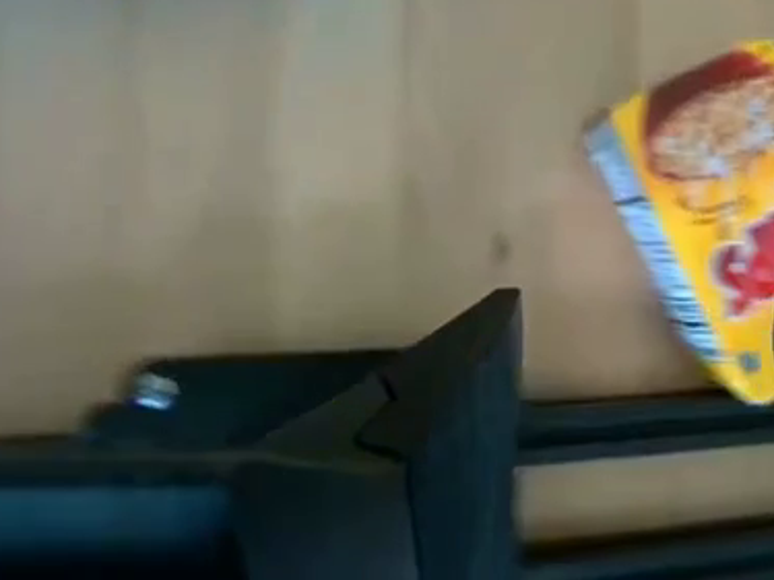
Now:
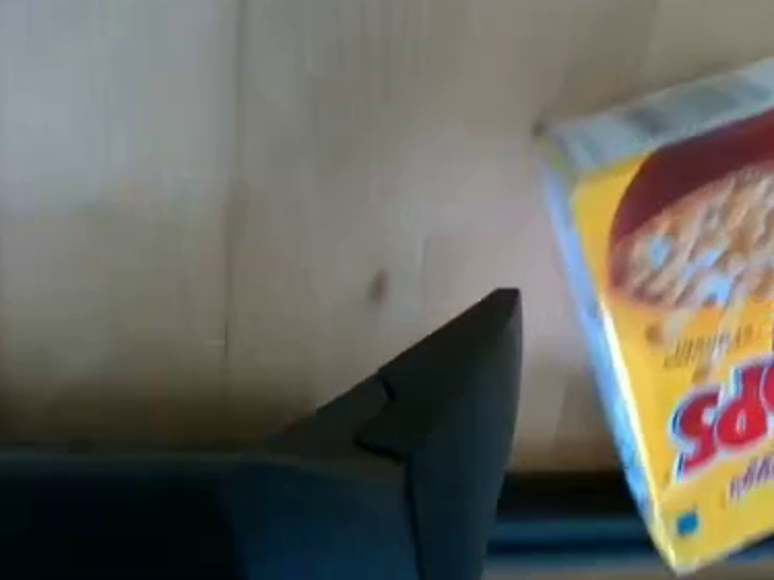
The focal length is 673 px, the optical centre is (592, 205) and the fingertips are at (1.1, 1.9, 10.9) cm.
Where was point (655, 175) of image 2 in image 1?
[657, 100]
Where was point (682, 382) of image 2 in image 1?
[711, 237]
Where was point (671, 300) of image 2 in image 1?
[688, 178]
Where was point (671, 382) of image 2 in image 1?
[703, 236]
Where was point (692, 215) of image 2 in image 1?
[685, 120]
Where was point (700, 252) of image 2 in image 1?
[697, 144]
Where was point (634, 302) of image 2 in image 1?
[664, 182]
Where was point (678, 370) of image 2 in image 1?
[705, 227]
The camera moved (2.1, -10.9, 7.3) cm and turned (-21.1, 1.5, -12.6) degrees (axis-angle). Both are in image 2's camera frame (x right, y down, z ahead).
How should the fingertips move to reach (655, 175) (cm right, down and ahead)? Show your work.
Match in image 1: (657, 100)
Lens distortion: small
With the camera's turn undone = (657, 100) rotated by (21.1, -1.5, 12.6) degrees = (701, -162)
Parallax in y = -162 - 175 = -337 px
Pixels from centre = -162 - 205 = -367 px
Depth = (focal length × move down - pixels from centre × move ahead) / parallax = (673 × (-10.9) - (-367) × 7.3) / (-337) = (-7335.7 - (-2679.1)) / (-337) = -4656.6 / (-337) = 13.8 cm
Right of the camera = (x - centre x) × depth / focal length = (655 - 592) × 13.8 / 673 = 1.3 cm
Down from the camera = (y - centre y) × depth / focal length = (175 - 205) × 13.8 / 673 = -0.6 cm
Offset = (right, down, depth) - fingertips = (1.3, -0.6, 13.8) - (1.1, 1.9, 10.9) = (0.2, -2.5, 2.9) cm
Between the fingers? no
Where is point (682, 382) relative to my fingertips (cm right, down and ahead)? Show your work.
Match in image 1: (711, 237)
Lens distortion: small
With the camera's turn undone = (711, 237) rotated by (21.1, -1.5, 12.6) degrees = (716, 9)
Parallax in y = 9 - 382 = -373 px
Pixels from centre = 9 - 205 = -196 px
Depth = (focal length × move down - pixels from centre × move ahead) / parallax = (673 × (-10.9) - (-196) × 7.3) / (-373) = (-7335.7 - (-1430.8)) / (-373) = -5904.9 / (-373) = 15.8 cm
Right of the camera = (x - centre x) × depth / focal length = (682 - 592) × 15.8 / 673 = 2.1 cm
Down from the camera = (y - centre y) × depth / focal length = (382 - 205) × 15.8 / 673 = 4.2 cm
Offset = (right, down, depth) - fingertips = (2.1, 4.2, 15.8) - (1.1, 1.9, 10.9) = (1.0, 2.3, 4.9) cm
Between the fingers? no
